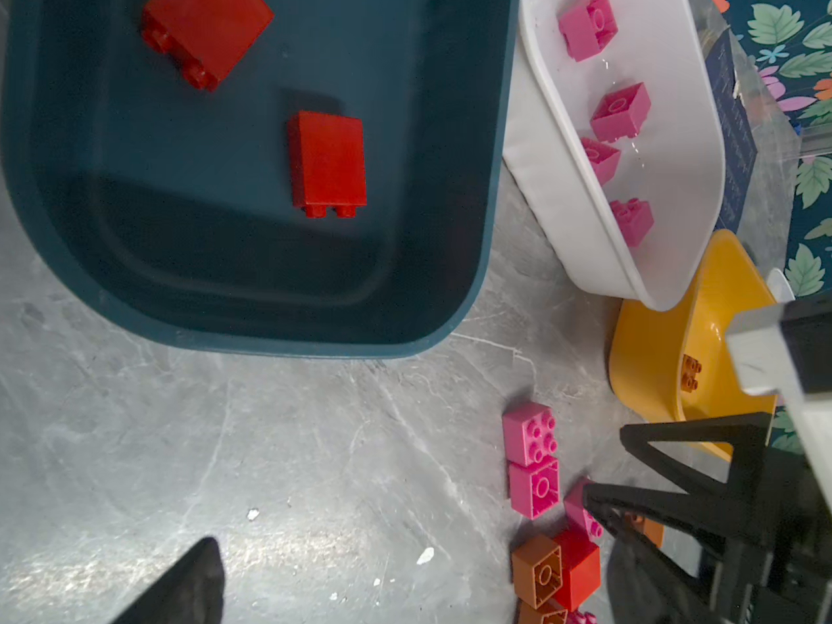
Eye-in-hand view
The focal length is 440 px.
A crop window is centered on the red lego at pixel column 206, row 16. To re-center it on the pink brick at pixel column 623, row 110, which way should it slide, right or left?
right
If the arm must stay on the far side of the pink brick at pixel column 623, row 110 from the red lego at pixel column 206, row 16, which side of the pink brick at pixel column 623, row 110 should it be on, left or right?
right
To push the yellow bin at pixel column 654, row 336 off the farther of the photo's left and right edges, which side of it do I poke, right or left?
right
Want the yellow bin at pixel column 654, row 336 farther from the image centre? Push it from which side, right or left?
left
